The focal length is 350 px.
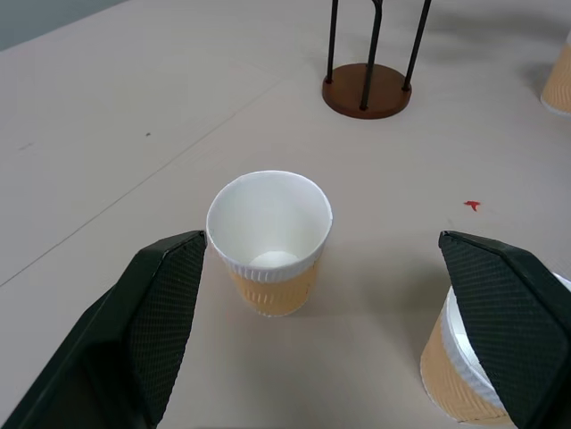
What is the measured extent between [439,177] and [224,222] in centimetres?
21.4

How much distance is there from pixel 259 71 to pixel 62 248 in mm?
311

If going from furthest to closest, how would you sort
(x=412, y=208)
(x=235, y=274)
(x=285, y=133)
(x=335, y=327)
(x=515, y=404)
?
(x=285, y=133)
(x=412, y=208)
(x=335, y=327)
(x=235, y=274)
(x=515, y=404)

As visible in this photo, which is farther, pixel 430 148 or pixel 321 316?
pixel 430 148

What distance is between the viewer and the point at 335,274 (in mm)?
271

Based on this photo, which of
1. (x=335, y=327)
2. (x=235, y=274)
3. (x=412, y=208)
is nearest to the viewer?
(x=235, y=274)

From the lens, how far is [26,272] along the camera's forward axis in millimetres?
290

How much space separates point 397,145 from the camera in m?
0.356

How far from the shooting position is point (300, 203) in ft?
0.752

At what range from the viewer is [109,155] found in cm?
37.2

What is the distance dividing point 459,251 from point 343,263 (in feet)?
0.605

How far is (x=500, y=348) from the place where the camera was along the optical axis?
75 millimetres

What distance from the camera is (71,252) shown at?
300 millimetres

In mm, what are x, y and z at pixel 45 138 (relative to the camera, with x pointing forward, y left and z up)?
(398, 276, 89)

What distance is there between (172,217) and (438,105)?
0.309m

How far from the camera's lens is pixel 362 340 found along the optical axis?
0.787 feet

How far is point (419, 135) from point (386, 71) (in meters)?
0.113

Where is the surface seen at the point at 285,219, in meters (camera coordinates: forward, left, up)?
(0.244, 0.000, -0.002)

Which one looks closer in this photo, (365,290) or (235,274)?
(235,274)

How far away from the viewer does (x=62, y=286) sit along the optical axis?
0.280 meters

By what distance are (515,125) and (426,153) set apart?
4.28 inches

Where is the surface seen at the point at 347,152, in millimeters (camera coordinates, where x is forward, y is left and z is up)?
(355, -62, 64)

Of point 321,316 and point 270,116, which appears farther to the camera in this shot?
point 270,116
